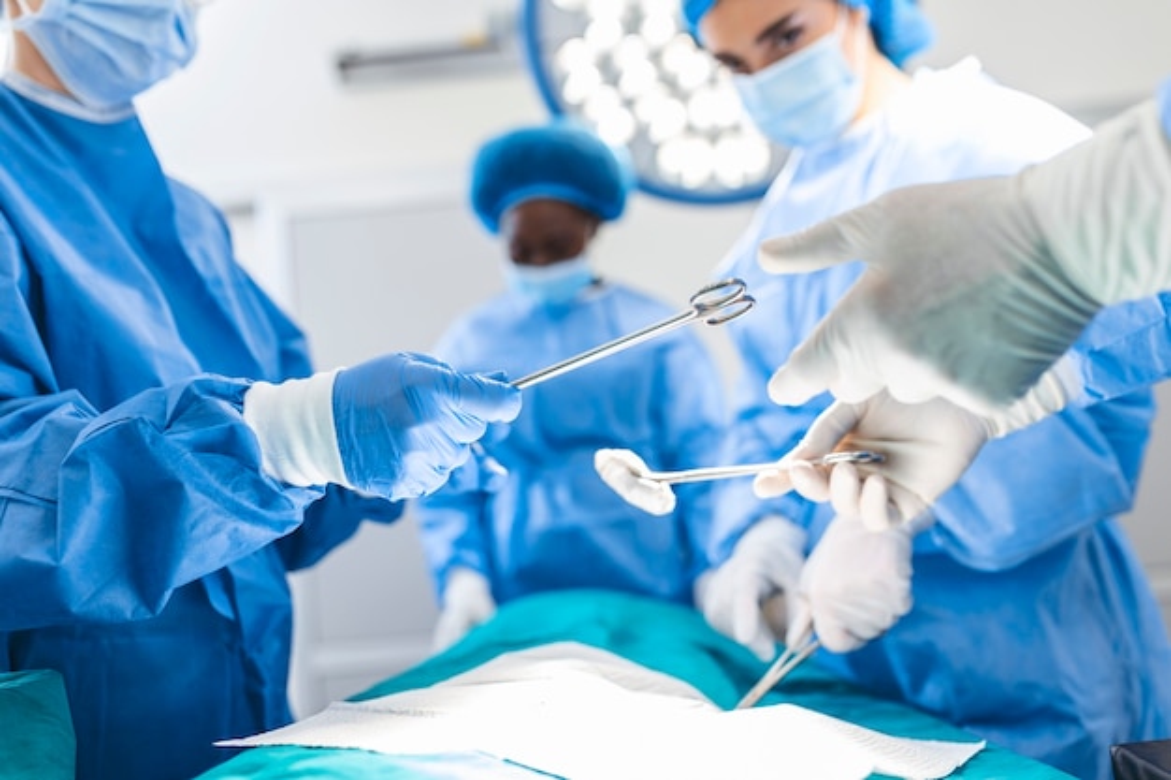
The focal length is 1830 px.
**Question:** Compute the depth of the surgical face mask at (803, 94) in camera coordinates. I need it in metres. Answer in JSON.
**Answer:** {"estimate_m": 2.085}

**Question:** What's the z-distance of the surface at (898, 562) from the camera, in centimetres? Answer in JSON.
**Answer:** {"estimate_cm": 187.4}

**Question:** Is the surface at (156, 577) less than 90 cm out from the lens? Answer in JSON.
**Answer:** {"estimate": false}

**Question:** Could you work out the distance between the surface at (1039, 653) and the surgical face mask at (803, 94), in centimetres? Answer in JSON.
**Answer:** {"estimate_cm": 68.0}

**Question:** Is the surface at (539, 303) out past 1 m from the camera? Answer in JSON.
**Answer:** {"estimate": true}

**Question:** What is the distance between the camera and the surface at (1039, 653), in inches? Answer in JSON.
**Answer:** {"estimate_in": 73.4}

